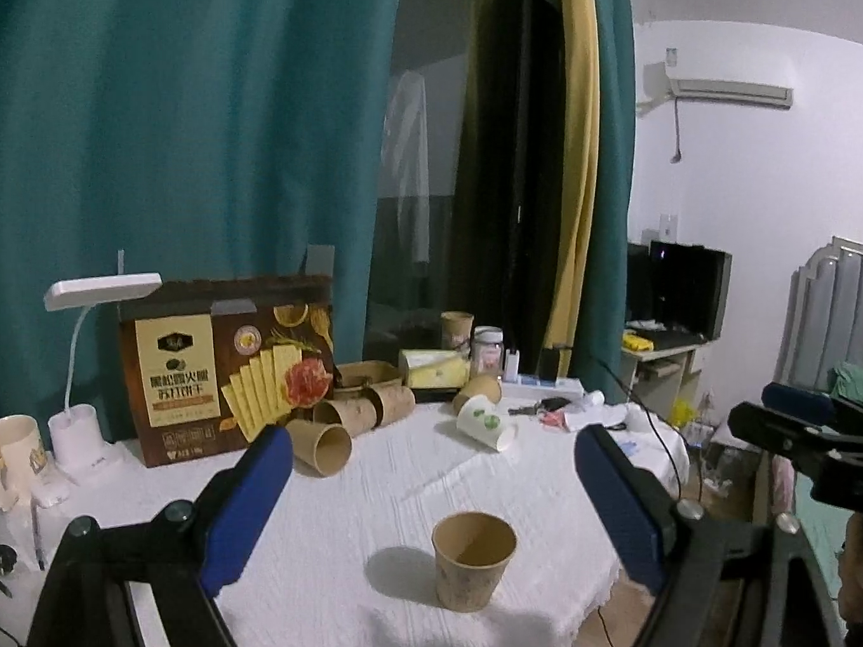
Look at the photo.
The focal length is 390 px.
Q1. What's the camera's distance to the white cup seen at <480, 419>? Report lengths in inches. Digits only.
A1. 24

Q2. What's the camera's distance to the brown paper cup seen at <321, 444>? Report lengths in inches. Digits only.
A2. 21

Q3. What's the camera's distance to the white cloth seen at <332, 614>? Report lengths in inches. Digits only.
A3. 11

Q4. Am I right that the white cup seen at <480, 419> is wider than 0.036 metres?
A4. yes

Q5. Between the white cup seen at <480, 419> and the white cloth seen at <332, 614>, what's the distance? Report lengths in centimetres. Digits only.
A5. 38

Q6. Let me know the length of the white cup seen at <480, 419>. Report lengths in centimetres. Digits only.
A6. 10

